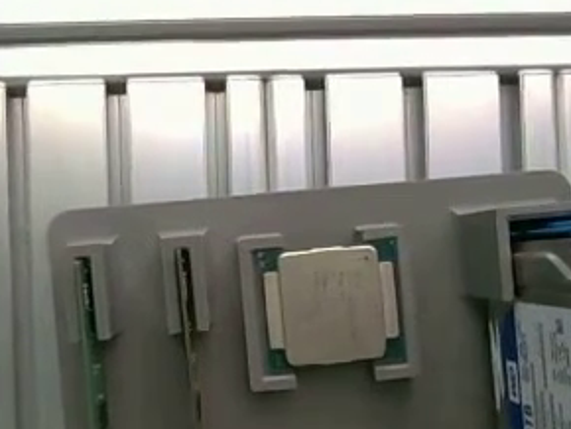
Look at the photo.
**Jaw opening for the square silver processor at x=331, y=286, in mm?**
About 38 millimetres across.

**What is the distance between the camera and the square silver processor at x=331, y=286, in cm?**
29.0 centimetres or so.

